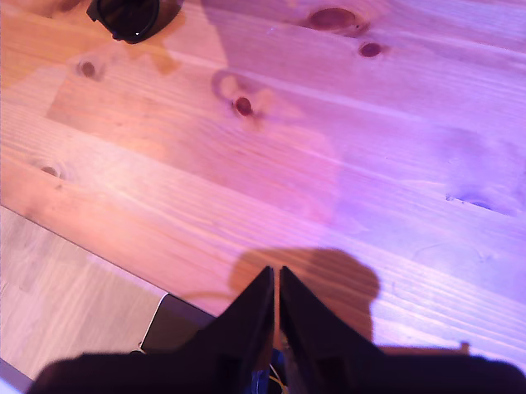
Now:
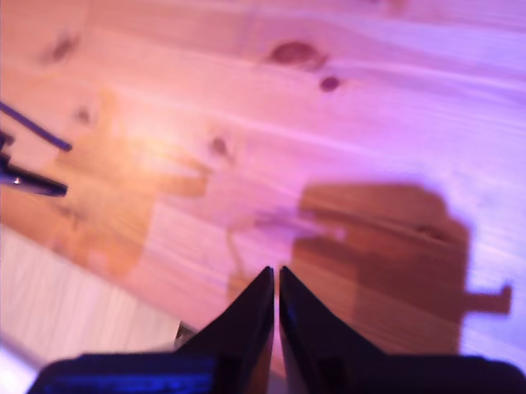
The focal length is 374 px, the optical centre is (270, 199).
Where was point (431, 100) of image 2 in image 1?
[476, 71]
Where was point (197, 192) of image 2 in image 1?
[213, 153]
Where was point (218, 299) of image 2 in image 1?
[228, 270]
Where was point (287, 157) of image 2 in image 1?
[319, 120]
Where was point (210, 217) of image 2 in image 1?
[226, 180]
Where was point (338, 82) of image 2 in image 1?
[379, 49]
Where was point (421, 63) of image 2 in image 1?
[467, 35]
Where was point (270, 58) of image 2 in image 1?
[307, 22]
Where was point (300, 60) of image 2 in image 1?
[340, 25]
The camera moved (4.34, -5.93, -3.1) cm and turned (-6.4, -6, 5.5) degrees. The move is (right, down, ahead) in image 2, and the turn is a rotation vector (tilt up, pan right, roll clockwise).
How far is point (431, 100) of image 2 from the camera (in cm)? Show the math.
Same point in image 1: (476, 71)
Lens distortion: small
Corrected for the turn = (476, 71) rotated by (6.4, 6, -5.5) degrees = (526, -12)
Disparity in y = -12 − 100 = -112 px
Pixels from centre = -12 − 199 = -211 px
Depth = (focal length × move down − pixels from centre × move ahead) ÷ disparity = (374 × (-5.93) − (-211) × (-3.1)) ÷ (-112) = (-2217.82 − 654.1) ÷ (-112) = -2871.92 ÷ (-112) = 25.6 cm
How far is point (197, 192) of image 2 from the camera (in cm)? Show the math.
Same point in image 1: (213, 153)
Lens distortion: small
Corrected for the turn = (213, 153) rotated by (6.4, 6, -5.5) degrees = (246, 115)
Disparity in y = 115 − 192 = -77 px
Pixels from centre = 115 − 199 = -84 px
Depth = (focal length × move down − pixels from centre × move ahead) ÷ disparity = (374 × (-5.93) − (-84) × (-3.1)) ÷ (-77) = (-2217.82 − 260.4) ÷ (-77) = -2478.22 ÷ (-77) = 32.2 cm
